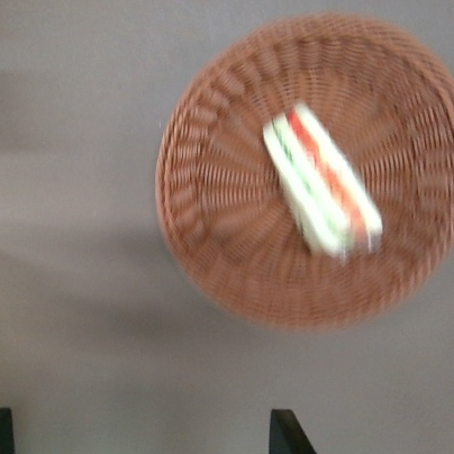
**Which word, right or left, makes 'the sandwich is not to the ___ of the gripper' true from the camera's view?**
Left.

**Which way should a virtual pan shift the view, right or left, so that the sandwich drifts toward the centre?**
Right.

